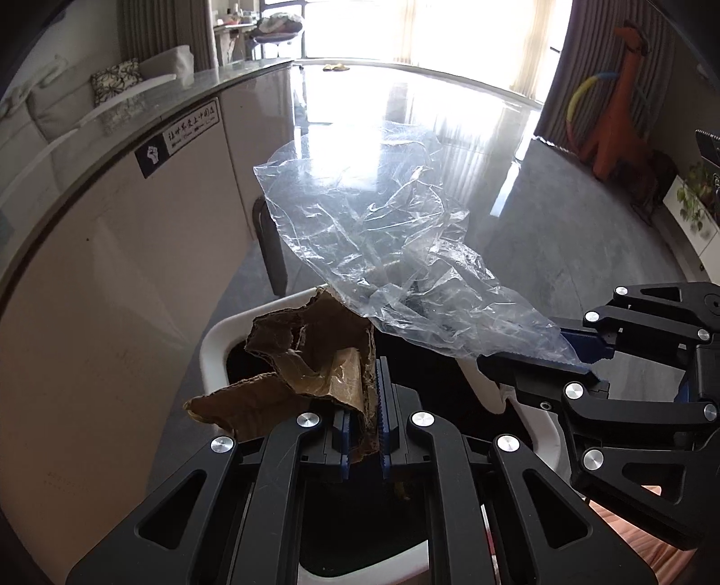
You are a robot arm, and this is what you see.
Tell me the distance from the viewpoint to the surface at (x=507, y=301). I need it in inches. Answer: Looks like 3.9 inches.
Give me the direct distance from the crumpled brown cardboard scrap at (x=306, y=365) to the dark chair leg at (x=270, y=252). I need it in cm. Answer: They're about 36.6 centimeters apart.
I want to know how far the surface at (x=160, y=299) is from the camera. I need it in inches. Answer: About 8.3 inches from the camera.
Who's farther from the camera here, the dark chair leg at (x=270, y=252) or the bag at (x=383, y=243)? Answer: I'd go with the dark chair leg.
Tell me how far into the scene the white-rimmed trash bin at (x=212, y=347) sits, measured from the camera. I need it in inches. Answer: About 6.6 inches.
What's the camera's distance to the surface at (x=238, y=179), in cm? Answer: 29.6 centimeters from the camera.
